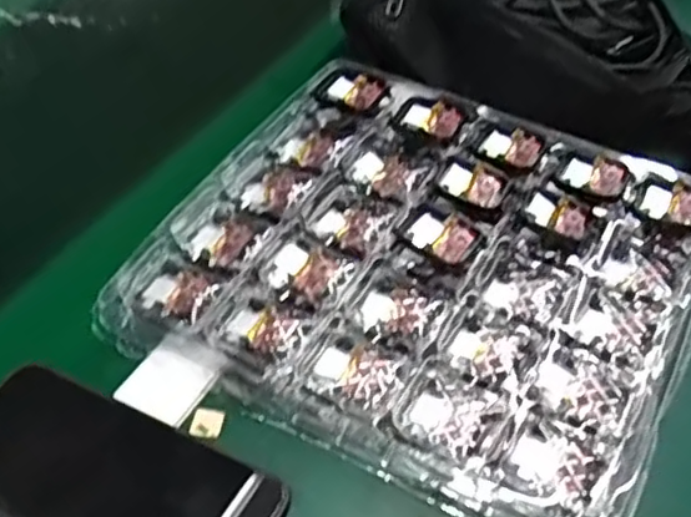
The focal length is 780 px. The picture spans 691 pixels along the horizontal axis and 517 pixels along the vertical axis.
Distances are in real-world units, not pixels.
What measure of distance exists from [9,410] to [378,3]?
1.275ft

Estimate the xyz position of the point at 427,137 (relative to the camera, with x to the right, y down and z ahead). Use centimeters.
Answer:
(5.3, -7.6, 51.7)

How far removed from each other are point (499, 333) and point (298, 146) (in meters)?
0.199

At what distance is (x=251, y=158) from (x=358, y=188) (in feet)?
0.228

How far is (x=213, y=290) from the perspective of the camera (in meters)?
0.429

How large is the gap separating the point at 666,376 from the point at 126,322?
28.7cm

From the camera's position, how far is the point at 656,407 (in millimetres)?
382

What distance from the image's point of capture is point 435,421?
379mm

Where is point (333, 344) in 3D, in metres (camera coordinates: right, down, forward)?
(-0.006, 0.046, 0.415)

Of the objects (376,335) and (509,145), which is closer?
(376,335)

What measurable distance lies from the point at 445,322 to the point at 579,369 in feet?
0.244

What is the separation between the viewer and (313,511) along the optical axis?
372 mm

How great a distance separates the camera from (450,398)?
382 mm

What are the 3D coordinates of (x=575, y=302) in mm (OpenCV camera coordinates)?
(130, 25, 439)

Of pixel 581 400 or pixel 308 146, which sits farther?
pixel 308 146

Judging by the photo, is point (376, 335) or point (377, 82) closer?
point (376, 335)

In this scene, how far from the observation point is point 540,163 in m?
0.503

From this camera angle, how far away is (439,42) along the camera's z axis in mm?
585

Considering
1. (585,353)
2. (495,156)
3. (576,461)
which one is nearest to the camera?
(576,461)

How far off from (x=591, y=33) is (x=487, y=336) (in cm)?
25.5

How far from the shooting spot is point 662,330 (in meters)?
0.422

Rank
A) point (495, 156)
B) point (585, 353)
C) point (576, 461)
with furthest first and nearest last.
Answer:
1. point (495, 156)
2. point (585, 353)
3. point (576, 461)

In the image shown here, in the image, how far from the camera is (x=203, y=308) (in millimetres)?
422
